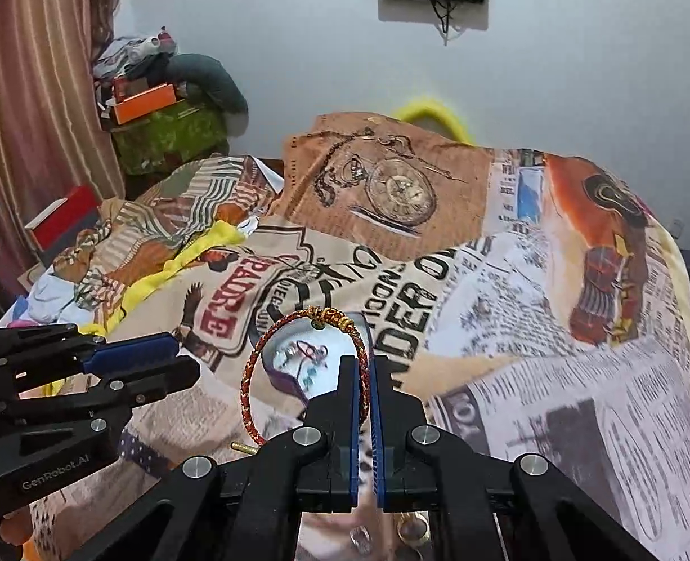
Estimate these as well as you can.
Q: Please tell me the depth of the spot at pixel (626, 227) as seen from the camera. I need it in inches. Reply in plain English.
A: The distance between the lens and the spot at pixel (626, 227) is 17.6 inches.
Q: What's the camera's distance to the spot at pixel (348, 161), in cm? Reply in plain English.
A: The camera is separated from the spot at pixel (348, 161) by 57.7 centimetres.
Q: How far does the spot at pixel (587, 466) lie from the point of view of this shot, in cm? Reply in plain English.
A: Measured from the camera, the spot at pixel (587, 466) is 18.9 centimetres away.
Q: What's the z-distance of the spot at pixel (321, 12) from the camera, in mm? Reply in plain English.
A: From the lens, the spot at pixel (321, 12) is about 1106 millimetres away.
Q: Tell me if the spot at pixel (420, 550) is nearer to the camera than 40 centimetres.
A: yes
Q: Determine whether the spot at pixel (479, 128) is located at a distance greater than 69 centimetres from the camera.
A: yes
